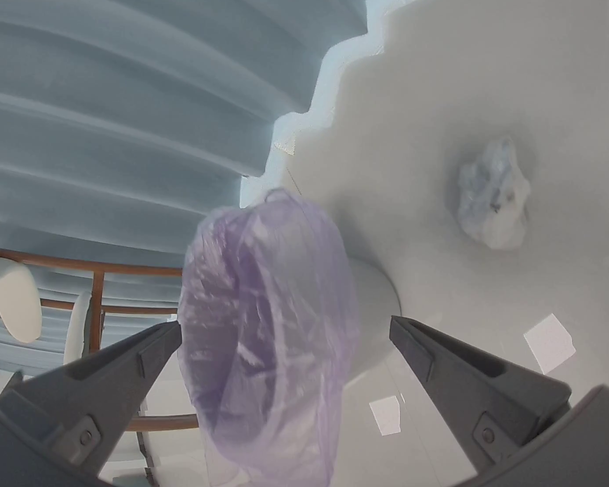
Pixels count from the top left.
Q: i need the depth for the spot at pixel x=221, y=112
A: Approximately 0.433 m.
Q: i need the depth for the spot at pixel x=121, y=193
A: Approximately 0.430 m.
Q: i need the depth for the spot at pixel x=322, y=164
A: Approximately 0.450 m.
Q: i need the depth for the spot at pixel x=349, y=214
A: Approximately 0.393 m.
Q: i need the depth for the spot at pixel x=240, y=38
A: Approximately 0.296 m.
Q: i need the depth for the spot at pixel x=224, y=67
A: Approximately 0.334 m.
